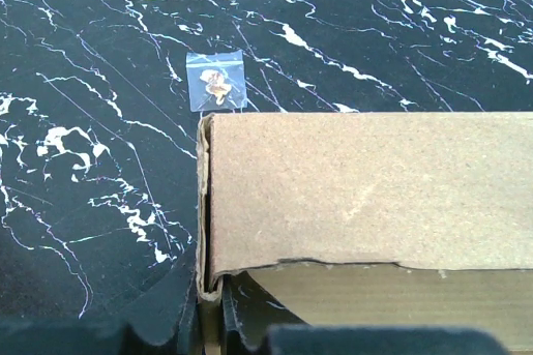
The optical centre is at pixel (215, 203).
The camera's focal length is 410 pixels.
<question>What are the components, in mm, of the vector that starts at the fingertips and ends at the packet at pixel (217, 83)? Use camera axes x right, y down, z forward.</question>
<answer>[3, -102, 128]</answer>
